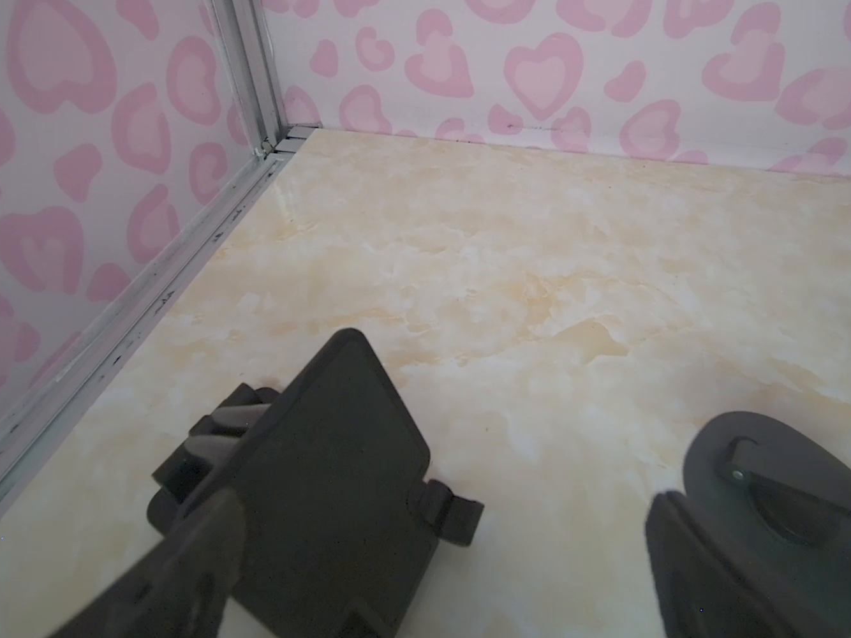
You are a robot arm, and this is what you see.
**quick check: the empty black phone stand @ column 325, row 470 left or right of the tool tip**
left

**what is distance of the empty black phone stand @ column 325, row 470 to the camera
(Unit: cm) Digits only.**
12.7

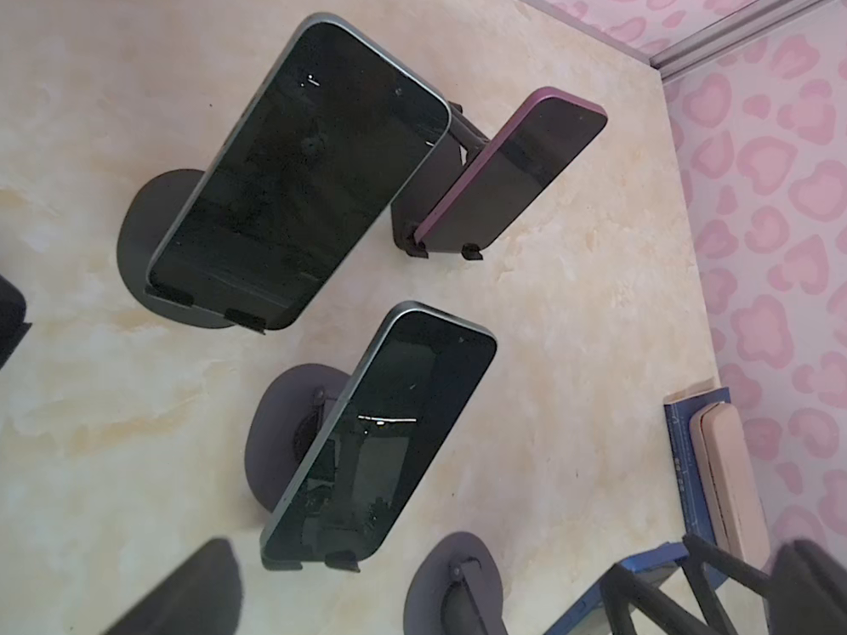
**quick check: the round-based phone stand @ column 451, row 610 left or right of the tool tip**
left

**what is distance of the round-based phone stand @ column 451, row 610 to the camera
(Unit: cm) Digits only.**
37.7

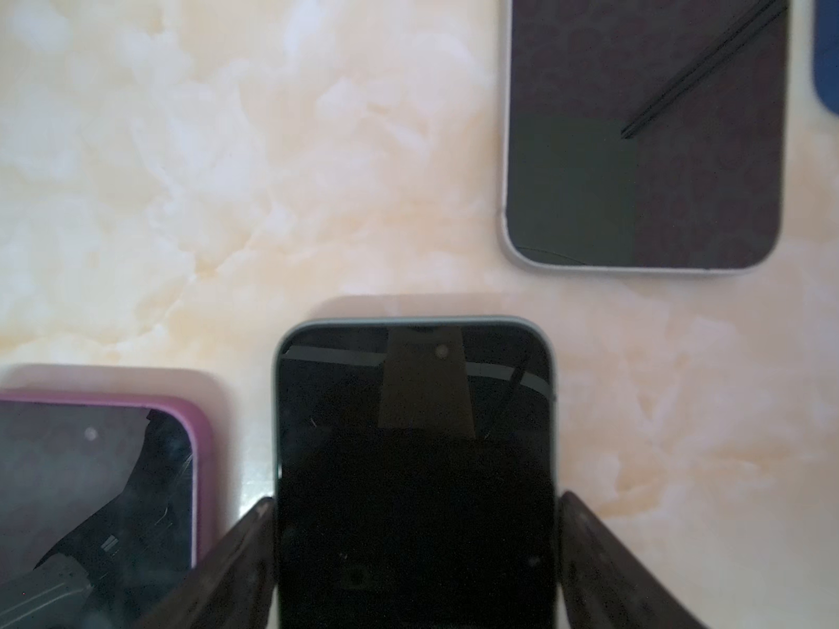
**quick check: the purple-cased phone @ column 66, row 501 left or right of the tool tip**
left

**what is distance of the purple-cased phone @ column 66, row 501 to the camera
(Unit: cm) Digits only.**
8.6

